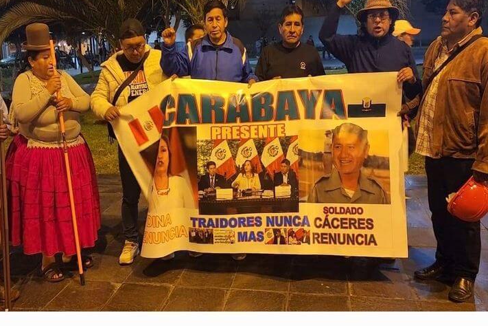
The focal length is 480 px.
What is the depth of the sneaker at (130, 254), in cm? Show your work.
Opposite edges: (133, 241), (124, 265)
Real size parallel to the image plane ≈ 20.7 cm
Apparent size = sqrt((133 - 124)^2 + (265 - 241)^2) = 26 px
Distance = focal length * real size / apparent size = 480 * 20.7 / 26 = 382.2 cm
